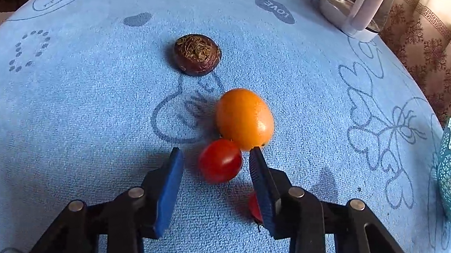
Of the red tomato seen at column 221, row 160 and the dark round fruit seen at column 196, row 53, the narrower object in reality is the red tomato.
the depth move for the red tomato seen at column 221, row 160 to reach the dark round fruit seen at column 196, row 53, relative to the camera, is farther
direction to move the red tomato seen at column 221, row 160 to reach the kettle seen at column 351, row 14, left or right: right
toward the red tomato seen at column 221, row 160, the camera-relative depth direction for the kettle: closer
If the robot picked up the dark round fruit seen at column 196, row 53, it would carry it to the kettle by moving it to the right in the frame.
The way the red tomato seen at column 221, row 160 must go, vertically in the frame, to land at the kettle is up.
